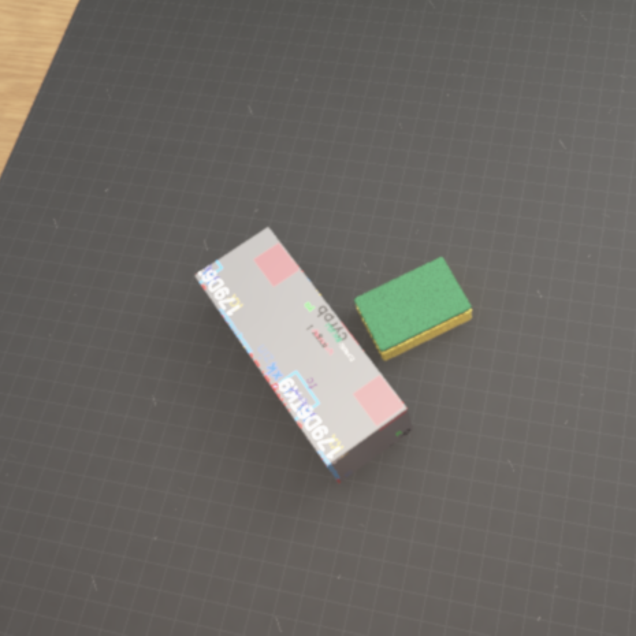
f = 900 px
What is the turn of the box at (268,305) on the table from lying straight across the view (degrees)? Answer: 57
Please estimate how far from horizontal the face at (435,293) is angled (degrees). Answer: 0
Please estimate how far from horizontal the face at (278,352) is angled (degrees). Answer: 0
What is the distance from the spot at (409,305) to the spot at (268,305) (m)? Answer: 0.143
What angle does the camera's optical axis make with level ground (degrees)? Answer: 64
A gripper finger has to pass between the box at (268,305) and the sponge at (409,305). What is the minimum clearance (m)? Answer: 0.019
